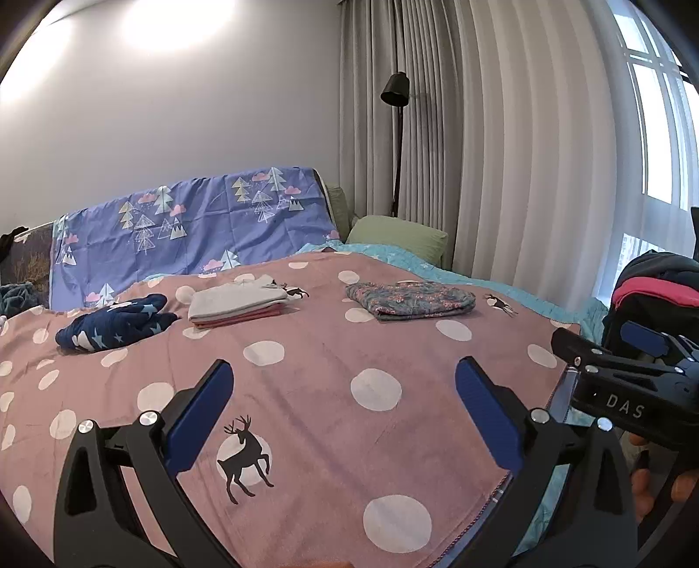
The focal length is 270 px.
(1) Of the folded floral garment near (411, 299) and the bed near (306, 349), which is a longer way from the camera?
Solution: folded floral garment
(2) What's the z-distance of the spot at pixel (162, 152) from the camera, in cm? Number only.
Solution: 103.0
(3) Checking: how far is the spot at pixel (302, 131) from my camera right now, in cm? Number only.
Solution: 148.2
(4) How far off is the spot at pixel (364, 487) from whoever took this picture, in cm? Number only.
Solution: 20.4
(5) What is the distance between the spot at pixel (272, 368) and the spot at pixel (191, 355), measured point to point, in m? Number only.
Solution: 0.155
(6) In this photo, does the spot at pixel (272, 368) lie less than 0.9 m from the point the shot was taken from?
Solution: Yes.
